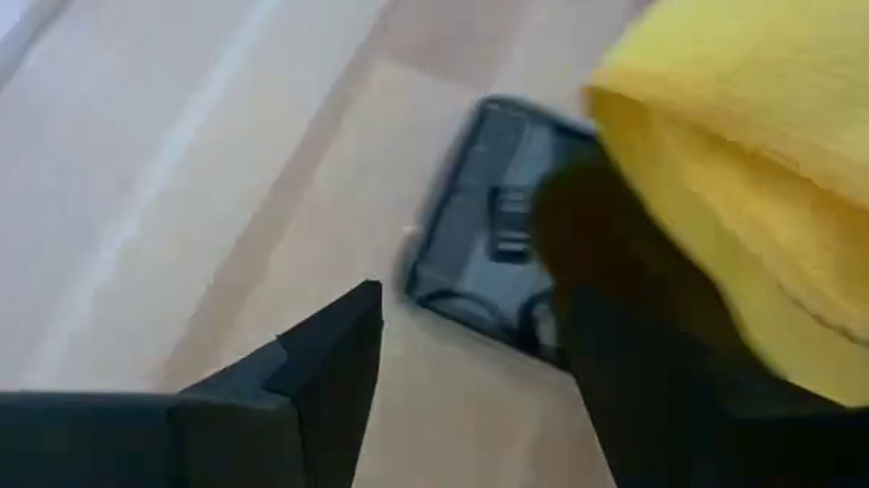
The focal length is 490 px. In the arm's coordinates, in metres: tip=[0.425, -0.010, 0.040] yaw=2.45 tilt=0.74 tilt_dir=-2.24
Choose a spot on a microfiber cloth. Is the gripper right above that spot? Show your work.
Microfiber cloth: pixel (772, 116)
Where the gripper would land: (468, 338)
Offset right in the picture ~ 0.052 m
Offset up in the picture ~ 0.027 m
Picture right, in the arm's axes = (cos(yaw), sin(yaw)) = (cos(2.45), sin(2.45)) = (-0.770, 0.638)
Picture up, in the arm's axes = (-sin(yaw), cos(yaw)) = (-0.638, -0.770)
Move = offset right * picture right + offset up * picture up = 0.052 * (-0.770, 0.638) + 0.027 * (-0.638, -0.770) = (-0.057, 0.012) m
Target = tip + move = (0.425, -0.010) + (-0.057, 0.012) = (0.368, 0.002) m
Length of the move = sqrt((-0.057)**2 + 0.012**2) = 0.058 m
Lined up (within 0.02 m)? 0.058 >= 0.02, so no
